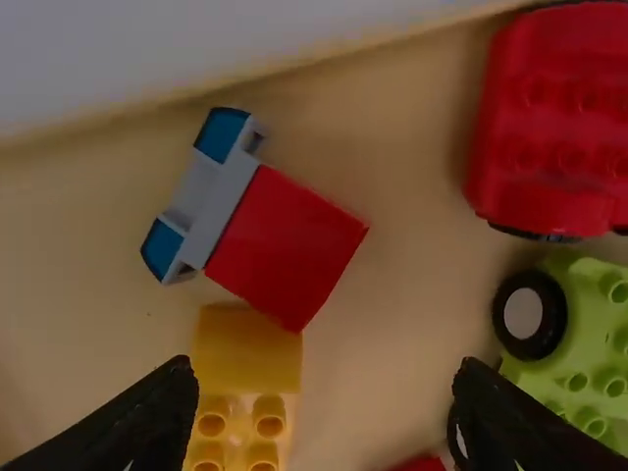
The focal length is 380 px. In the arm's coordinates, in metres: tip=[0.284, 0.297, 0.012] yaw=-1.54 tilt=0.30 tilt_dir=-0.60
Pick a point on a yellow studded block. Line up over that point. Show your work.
Yellow studded block: pixel (247, 358)
Going straight down, the gripper lands at: (309, 332)
Gap right in the picture: about -0.019 m
Gap up in the picture: about -0.004 m
Picture right, in the arm's axes = (cos(yaw), sin(yaw)) = (cos(-1.54), sin(-1.54)) = (0.031, -1.000)
Picture up, in the arm's axes = (-sin(yaw), cos(yaw)) = (1.000, 0.031)
Move = gap right * picture right + gap up * picture up = -0.019 * (0.031, -1.000) + (-0.004) * (1.000, 0.031) = (-0.005, 0.019) m
New position = tip + move = (0.284, 0.297) + (-0.005, 0.019) = (0.279, 0.316) m
Distance to move = sqrt((-0.005)^2 + 0.019^2) = 0.01965 m
Lined up before the move (within 0.02 m)? 0.01965 < 0.02, so yes
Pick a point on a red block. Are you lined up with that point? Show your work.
Red block: pixel (287, 245)
Going straight down, the gripper lands at: (309, 332)
Gap right in the picture: about -0.007 m
Gap up in the picture: about 0.031 m
Picture right, in the arm's axes = (cos(yaw), sin(yaw)) = (cos(-1.54), sin(-1.54)) = (0.031, -1.000)
Picture up, in the arm's axes = (-sin(yaw), cos(yaw)) = (1.000, 0.031)
Move = gap right * picture right + gap up * picture up = -0.007 * (0.031, -1.000) + 0.031 * (1.000, 0.031) = (0.031, 0.008) m
New position = tip + move = (0.284, 0.297) + (0.031, 0.008) = (0.315, 0.305) m
Distance to move = sqrt(0.031^2 + 0.008^2) = 0.032 m
Lined up (within 0.02 m)? 0.032 >= 0.02, so no
